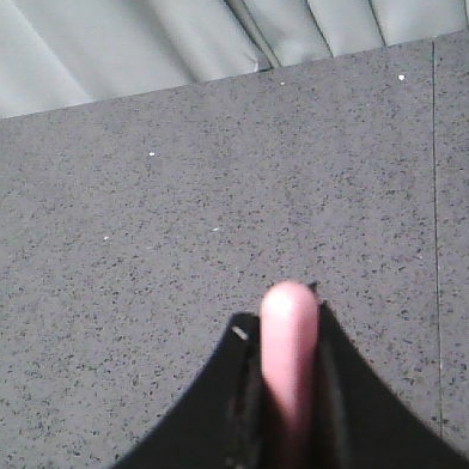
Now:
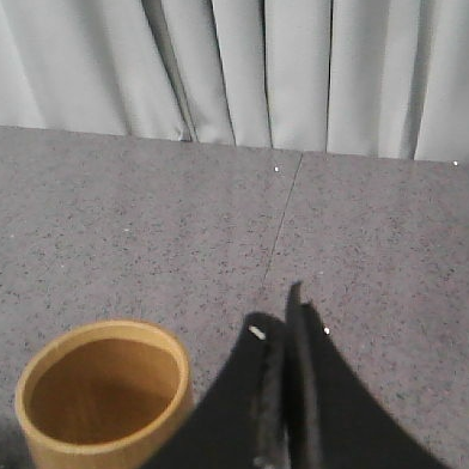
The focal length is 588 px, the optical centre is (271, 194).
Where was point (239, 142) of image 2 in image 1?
[338, 52]
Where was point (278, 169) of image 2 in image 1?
[403, 77]
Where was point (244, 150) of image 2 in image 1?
[347, 61]
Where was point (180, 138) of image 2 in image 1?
[256, 68]
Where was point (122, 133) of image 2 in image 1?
[183, 82]
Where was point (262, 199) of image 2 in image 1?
[394, 130]
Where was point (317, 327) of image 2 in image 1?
on the gripper
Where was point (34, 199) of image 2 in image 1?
[95, 206]
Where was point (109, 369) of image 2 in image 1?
out of view
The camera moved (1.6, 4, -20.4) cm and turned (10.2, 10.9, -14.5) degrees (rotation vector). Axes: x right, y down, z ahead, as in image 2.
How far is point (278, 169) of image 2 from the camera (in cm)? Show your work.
Match in image 1: (403, 77)
Lens distortion: small
With the camera's turn undone = (403, 77) rotated by (-10.2, -10.9, 14.5) degrees = (300, 205)
Disparity in y = 205 - 169 = 36 px
Pixels from centre = 205 - 194 = 11 px
Depth = (focal length × move down - pixels from centre × move ahead) / disparity = (588 × 4 - 11 × (-20.4)) / 36 = (2352 - (-224.4)) / 36 = 2576.4 / 36 = 71.6 cm
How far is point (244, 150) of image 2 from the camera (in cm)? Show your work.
Match in image 1: (347, 61)
Lens distortion: small
With the camera's turn undone = (347, 61) rotated by (-10.2, -10.9, 14.5) degrees = (252, 176)
Disparity in y = 176 - 150 = 26 px
Pixels from centre = 176 - 194 = -18 px
Depth = (focal length × move down - pixels from centre × move ahead) / disparity = (588 × 4 - (-18) × (-20.4)) / 26 = (2352 - 367.2) / 26 = 1984.8 / 26 = 76.3 cm
